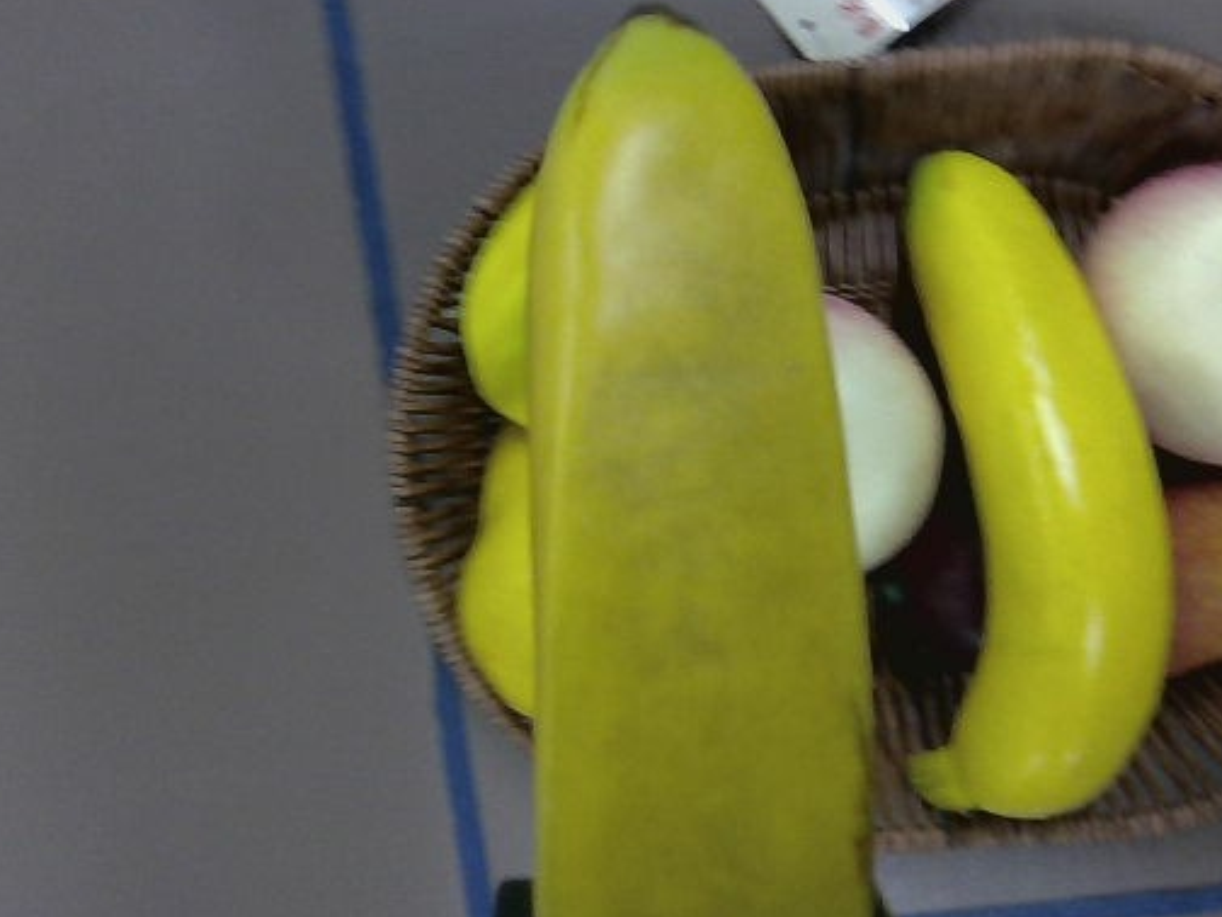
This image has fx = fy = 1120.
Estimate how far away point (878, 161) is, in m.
0.35
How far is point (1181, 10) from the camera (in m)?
0.36
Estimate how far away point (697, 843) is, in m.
0.12
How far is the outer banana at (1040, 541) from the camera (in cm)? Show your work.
Physical size ~ 15.9 cm
Edge pixels: (1039, 207), (1041, 815)
Size in pixels = sqrt((1041 - 1039)**2 + (815 - 207)**2) = 608 px
Distance from the camera = focal length * physical size / size in pixels = 1120 * 15.9 / 608 = 29.3 cm
